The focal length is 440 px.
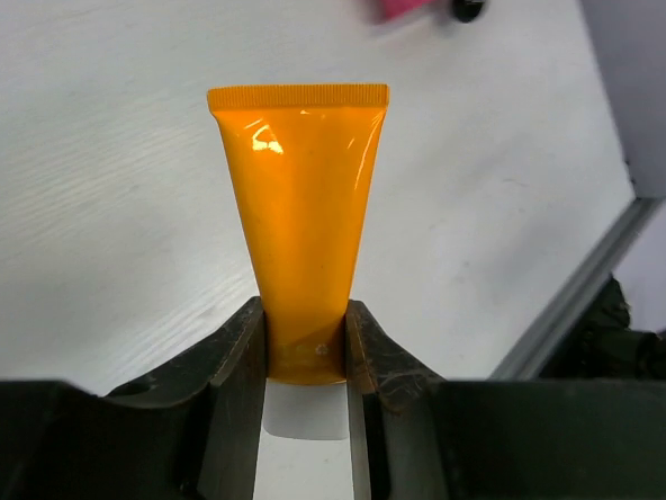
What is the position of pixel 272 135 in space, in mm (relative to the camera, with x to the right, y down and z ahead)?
(-16, -29, 114)

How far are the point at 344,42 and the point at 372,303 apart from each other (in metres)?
0.197

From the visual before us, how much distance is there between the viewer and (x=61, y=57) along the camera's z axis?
228mm

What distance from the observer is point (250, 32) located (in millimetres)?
289

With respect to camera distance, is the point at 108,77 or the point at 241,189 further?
the point at 108,77

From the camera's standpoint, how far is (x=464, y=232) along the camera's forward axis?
1.311ft

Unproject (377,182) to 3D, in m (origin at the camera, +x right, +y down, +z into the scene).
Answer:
(0.034, -0.052, 0.345)

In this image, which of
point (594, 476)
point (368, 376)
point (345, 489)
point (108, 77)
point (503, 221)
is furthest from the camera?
point (503, 221)

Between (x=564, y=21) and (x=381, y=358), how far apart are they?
1.849ft

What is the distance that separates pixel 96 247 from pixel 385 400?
0.218 metres

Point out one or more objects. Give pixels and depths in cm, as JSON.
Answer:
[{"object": "tube", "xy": [298, 201], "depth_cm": 11.9}, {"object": "cap", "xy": [304, 408], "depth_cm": 14.4}]

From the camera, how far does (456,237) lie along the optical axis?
0.394 metres

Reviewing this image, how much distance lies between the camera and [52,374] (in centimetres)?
22.0

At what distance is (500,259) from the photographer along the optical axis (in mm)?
428

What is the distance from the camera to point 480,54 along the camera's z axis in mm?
422

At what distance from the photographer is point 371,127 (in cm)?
11.9

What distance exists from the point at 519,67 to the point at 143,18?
14.42 inches

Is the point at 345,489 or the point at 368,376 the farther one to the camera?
the point at 345,489
